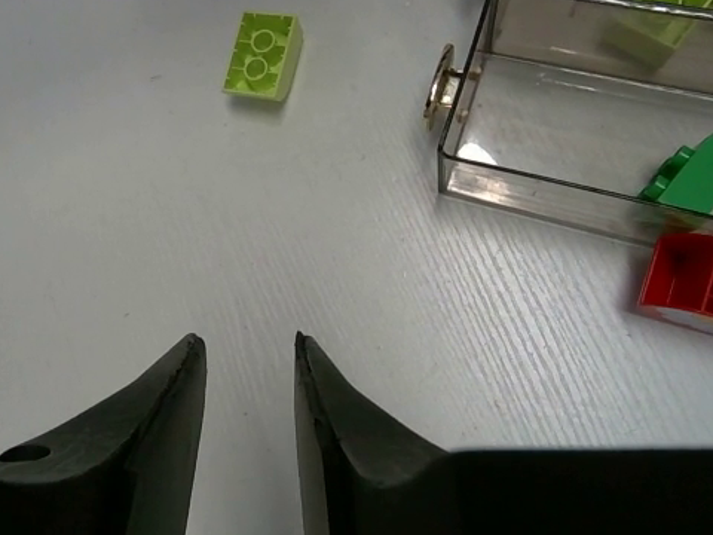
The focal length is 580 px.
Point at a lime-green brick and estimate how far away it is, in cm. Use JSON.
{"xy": [268, 45], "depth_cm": 32.3}
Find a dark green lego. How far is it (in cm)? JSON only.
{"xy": [697, 177], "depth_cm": 23.9}
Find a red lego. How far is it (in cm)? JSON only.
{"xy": [697, 281], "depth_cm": 23.4}
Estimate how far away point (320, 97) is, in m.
0.325
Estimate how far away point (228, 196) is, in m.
0.331
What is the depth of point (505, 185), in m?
0.255
